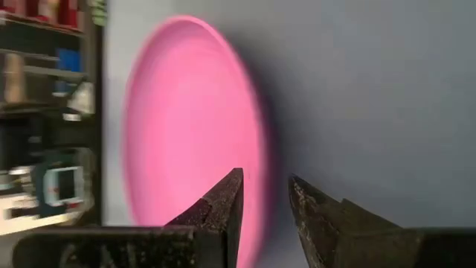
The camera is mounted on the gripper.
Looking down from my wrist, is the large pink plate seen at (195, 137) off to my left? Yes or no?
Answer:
Yes.
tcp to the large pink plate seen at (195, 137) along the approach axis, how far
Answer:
82 millimetres.
